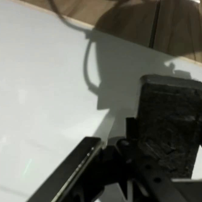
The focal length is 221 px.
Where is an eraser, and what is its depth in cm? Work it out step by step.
Position in the image: (175, 100)
Opposite edges: (137, 122), (199, 131)
Span in the image = √((199 - 137)² + (131 - 122)²) = 63 px
True span ≈ 4.4 cm
Distance from the camera = focal length × true span / span in the image = 221 × 4.4 / 63 = 15.4 cm
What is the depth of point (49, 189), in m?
0.088
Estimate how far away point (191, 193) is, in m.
0.089
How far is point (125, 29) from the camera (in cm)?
50.8
